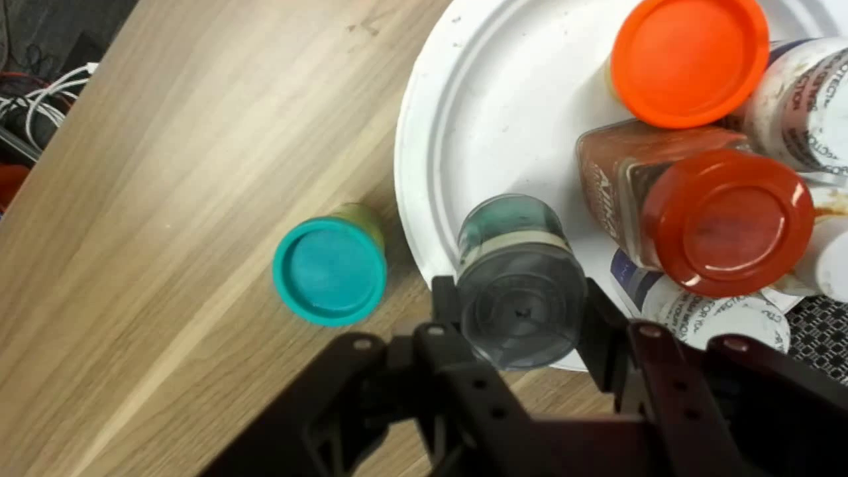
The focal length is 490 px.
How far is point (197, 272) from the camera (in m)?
0.281
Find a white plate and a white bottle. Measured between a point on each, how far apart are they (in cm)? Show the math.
White plate: at (505, 98), depth ≈ 23.3 cm
White bottle: at (699, 317), depth ≈ 17.8 cm
Gap across the image ≈ 11.4 cm
Depth gap = 23.3 − 17.8 = 5.5 cm
Distance = √(gap across the image² + depth gap²) = √(11.4² + 5.5²) = 12.7 cm
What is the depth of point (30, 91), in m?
1.357
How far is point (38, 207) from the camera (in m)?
0.276
